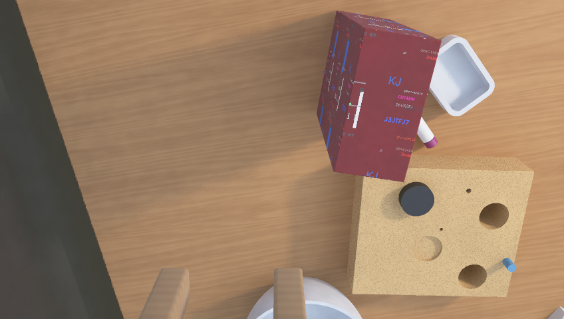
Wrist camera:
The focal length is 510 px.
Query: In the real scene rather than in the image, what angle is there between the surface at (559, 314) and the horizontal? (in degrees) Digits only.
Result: 89
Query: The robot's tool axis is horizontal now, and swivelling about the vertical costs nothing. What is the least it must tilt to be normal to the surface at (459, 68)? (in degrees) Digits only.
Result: 90
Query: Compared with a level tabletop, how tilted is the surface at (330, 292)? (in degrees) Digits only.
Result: 79
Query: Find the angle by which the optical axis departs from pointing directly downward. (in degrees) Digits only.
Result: 20
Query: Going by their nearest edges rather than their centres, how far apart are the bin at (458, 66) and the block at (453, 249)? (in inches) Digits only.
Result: 2.3
